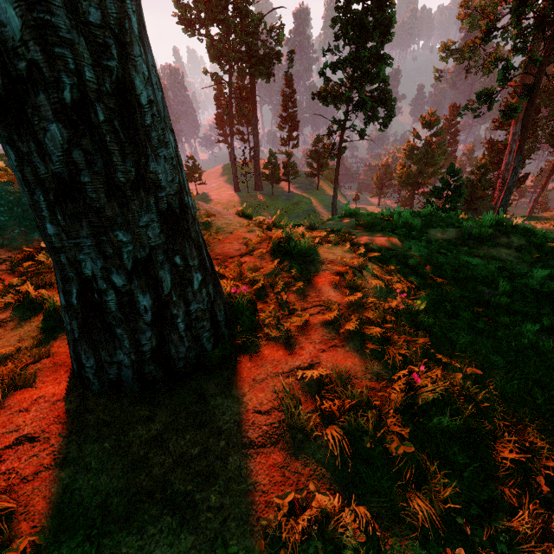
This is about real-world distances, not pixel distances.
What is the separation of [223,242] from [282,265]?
52.6 inches

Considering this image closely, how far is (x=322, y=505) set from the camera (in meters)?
1.92

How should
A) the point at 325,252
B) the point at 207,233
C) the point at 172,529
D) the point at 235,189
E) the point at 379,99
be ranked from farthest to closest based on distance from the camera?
1. the point at 235,189
2. the point at 379,99
3. the point at 207,233
4. the point at 325,252
5. the point at 172,529

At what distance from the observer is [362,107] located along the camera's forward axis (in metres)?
26.4

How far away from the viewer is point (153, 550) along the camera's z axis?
1743mm

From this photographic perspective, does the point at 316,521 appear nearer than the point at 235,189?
Yes

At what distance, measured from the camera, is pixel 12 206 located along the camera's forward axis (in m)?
5.27

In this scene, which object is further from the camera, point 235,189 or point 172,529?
point 235,189

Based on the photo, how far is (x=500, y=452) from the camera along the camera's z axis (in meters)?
2.47

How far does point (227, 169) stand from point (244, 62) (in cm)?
2550

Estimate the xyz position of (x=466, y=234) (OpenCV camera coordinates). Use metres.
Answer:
(4.59, -1.04, 6.72)

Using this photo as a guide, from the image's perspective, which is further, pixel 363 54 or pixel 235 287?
pixel 363 54

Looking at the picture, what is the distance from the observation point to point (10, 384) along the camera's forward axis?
8.73 feet

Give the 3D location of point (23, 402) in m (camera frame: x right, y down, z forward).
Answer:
(-2.30, 1.15, 2.52)

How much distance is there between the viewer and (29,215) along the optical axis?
17.4 ft

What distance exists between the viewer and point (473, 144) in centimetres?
7412

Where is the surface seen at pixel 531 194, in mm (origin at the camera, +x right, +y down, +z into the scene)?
(68563, -22234, 74500)

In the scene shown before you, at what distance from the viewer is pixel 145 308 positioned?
87.5 inches

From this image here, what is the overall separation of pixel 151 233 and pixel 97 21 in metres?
1.18

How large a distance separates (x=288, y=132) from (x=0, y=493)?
6030cm

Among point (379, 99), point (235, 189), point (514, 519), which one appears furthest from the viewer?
point (235, 189)

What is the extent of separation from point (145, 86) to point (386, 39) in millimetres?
31732

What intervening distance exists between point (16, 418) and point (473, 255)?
23.4 ft
